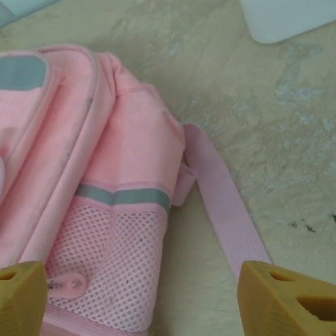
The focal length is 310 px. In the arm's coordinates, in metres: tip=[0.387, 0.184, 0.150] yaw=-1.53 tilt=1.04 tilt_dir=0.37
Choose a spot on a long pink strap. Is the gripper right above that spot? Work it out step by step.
Long pink strap: pixel (219, 200)
Going straight down, the gripper lands at: (247, 307)
Offset right in the picture ≈ -0.009 m
Offset up in the picture ≈ 0.070 m
Picture right, in the arm's axes = (cos(yaw), sin(yaw)) = (cos(-1.53), sin(-1.53)) = (0.041, -0.999)
Picture up, in the arm's axes = (-sin(yaw), cos(yaw)) = (0.999, 0.041)
Move = offset right * picture right + offset up * picture up = -0.009 * (0.041, -0.999) + 0.070 * (0.999, 0.041) = (0.070, 0.012) m
Target = tip + move = (0.387, 0.184) + (0.070, 0.012) = (0.457, 0.196) m
Distance to move = sqrt(0.070^2 + 0.012^2) = 0.071 m
Lined up (within 0.02 m)? 0.071 >= 0.02, so no
